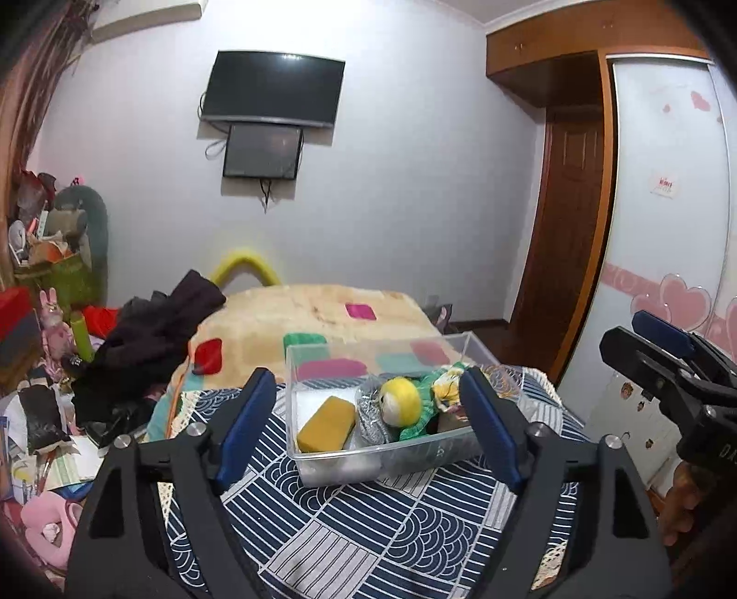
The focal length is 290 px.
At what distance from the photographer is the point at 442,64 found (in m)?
1.393

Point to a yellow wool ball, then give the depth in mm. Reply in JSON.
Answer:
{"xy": [399, 401], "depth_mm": 249}

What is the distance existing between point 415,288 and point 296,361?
5.532 ft

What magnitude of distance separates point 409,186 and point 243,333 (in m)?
1.423

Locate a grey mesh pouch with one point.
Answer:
(371, 415)

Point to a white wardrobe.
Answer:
[669, 230]

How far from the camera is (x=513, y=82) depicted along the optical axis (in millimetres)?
1447

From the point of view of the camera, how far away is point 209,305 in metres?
0.753

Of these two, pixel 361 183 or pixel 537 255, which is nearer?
pixel 361 183

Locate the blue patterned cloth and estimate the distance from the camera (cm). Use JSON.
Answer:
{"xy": [382, 531], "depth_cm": 20.0}

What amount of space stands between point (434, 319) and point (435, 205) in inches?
29.34

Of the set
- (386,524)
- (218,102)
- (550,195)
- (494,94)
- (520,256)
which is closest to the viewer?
(386,524)

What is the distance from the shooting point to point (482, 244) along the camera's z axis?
2.033 m

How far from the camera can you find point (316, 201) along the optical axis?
1.516 m

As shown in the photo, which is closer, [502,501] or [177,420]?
[502,501]

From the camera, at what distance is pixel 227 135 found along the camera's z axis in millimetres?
1196

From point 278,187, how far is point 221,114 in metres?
0.541

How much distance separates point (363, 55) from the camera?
123.7 cm

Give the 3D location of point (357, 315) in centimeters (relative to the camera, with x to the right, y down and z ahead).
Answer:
(-3.4, 4.9, 86.4)

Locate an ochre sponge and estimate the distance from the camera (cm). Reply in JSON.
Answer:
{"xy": [327, 424], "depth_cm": 24.8}

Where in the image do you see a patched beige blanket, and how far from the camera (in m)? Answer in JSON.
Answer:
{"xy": [317, 313], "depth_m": 0.809}

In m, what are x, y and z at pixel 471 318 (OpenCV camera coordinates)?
(0.872, 0.165, 2.292)

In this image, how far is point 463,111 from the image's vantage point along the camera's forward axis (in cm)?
157.7
